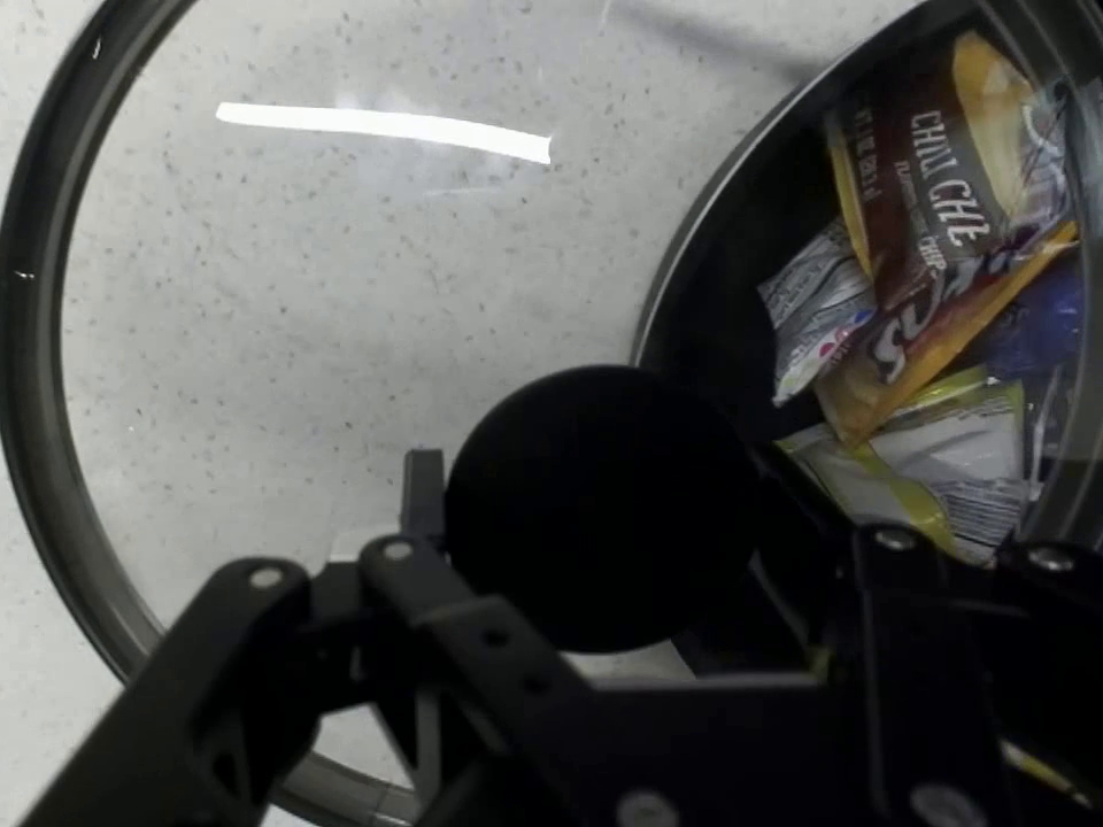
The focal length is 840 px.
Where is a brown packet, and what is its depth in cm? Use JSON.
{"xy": [945, 136], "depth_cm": 24.1}
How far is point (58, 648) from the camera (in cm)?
35.3
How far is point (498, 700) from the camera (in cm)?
8.4
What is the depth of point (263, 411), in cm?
31.7
